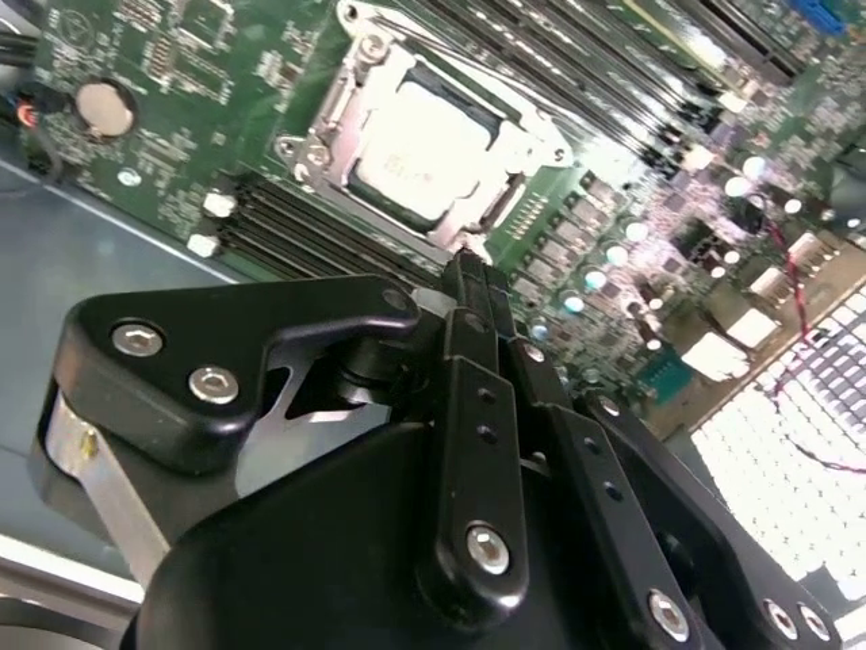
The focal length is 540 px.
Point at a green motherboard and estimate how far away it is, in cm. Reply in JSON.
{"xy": [674, 121], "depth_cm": 20.3}
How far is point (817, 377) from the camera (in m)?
0.20
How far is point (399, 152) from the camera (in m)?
0.21
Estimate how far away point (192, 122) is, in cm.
21.2
